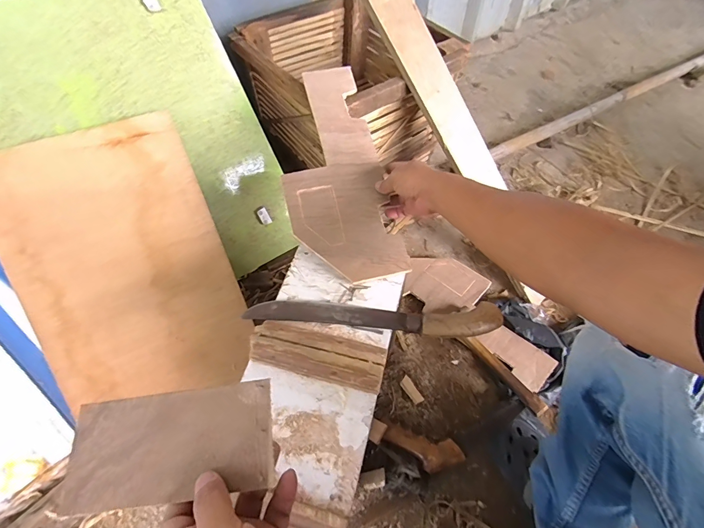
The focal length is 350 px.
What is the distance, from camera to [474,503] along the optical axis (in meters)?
0.645

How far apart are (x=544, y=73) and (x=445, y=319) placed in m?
1.289

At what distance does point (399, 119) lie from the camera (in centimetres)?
73.9

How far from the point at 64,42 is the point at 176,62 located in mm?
164

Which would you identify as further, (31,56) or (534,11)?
(534,11)

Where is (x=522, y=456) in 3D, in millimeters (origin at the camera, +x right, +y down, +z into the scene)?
(304, 342, 631)

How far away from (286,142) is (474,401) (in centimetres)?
73.2

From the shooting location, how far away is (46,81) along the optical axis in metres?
0.582

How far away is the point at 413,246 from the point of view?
37.53 inches

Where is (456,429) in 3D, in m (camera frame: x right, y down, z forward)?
(0.208, 0.332, 0.708)

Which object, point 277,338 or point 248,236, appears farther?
point 248,236

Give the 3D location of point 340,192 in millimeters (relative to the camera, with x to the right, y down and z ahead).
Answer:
(-18, -112, 561)

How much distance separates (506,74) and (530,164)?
458 millimetres

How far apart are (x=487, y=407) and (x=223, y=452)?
63.2 centimetres

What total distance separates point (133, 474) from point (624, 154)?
142.5 cm

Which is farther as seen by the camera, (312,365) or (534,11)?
(534,11)

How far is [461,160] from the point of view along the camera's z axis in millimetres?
697

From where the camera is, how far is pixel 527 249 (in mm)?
344

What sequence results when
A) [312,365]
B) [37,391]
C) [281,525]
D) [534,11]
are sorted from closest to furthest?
[281,525]
[312,365]
[37,391]
[534,11]

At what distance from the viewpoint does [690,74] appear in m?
1.363

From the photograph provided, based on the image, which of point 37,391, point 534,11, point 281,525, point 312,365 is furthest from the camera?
point 534,11

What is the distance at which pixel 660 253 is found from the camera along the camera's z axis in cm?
25.5

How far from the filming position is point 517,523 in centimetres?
62.7
